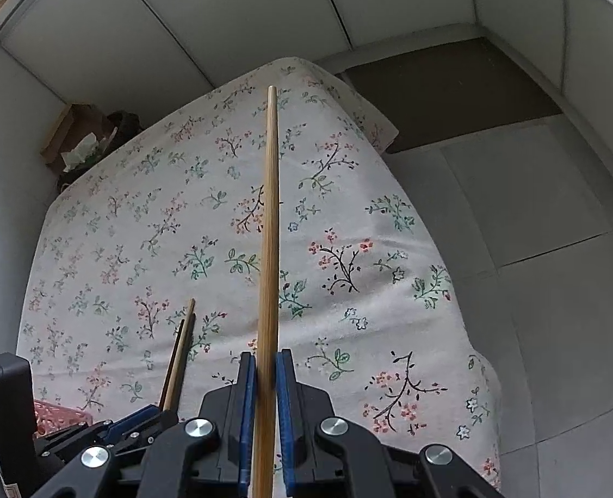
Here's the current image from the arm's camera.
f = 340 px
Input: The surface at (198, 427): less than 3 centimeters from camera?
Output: No.
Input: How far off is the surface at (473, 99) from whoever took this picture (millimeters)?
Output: I'd say 695 millimeters.
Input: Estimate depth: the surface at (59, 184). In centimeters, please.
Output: Its depth is about 69.2 centimeters.
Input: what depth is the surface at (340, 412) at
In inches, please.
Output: That's 8.1 inches.
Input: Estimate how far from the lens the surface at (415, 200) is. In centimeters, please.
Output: I'd estimate 62.8 centimeters.
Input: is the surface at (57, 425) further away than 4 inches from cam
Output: Yes.
